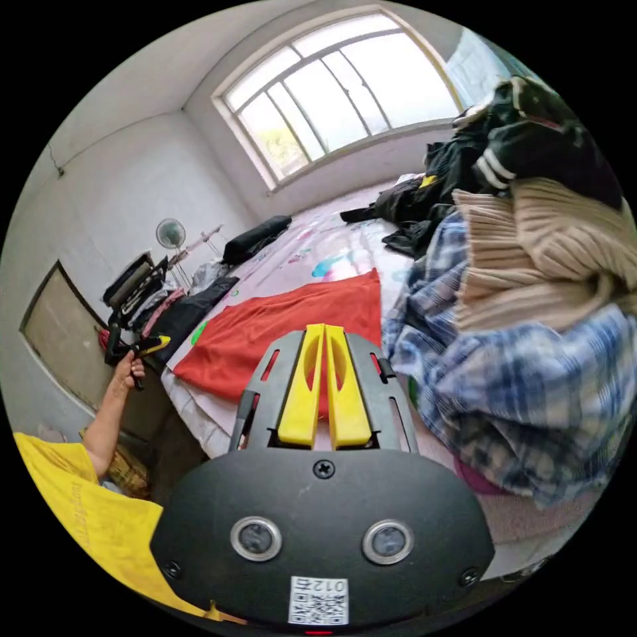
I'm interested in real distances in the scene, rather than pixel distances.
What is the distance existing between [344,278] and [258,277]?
470 millimetres

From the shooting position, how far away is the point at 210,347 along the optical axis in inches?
17.31

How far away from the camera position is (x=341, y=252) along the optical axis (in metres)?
0.592

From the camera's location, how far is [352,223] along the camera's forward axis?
798mm

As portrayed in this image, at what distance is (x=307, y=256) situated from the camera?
70.3 centimetres

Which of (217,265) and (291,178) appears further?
(291,178)

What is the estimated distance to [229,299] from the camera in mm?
731

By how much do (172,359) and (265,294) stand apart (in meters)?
0.446

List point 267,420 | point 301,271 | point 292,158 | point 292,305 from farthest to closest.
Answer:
point 292,158
point 301,271
point 292,305
point 267,420

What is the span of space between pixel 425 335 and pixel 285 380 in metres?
0.215

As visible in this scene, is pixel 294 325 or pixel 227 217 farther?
pixel 227 217

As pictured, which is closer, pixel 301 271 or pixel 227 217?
pixel 301 271

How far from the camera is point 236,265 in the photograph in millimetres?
1346

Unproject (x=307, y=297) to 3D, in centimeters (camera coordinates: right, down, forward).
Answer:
(-3.1, -6.3, 43.0)

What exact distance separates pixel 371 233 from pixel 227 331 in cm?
57.7

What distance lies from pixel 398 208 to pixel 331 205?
1230 mm

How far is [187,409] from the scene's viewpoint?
35.2 cm

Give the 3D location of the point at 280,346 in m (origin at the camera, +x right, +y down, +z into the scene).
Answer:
(-0.021, 0.011, 0.096)

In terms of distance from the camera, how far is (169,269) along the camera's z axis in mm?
1293

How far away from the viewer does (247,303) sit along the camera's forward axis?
0.587 meters

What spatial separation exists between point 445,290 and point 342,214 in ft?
2.509

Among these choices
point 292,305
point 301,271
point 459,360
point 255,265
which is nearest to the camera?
point 459,360

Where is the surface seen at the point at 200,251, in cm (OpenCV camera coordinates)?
(-130.9, -80.0, 170.0)
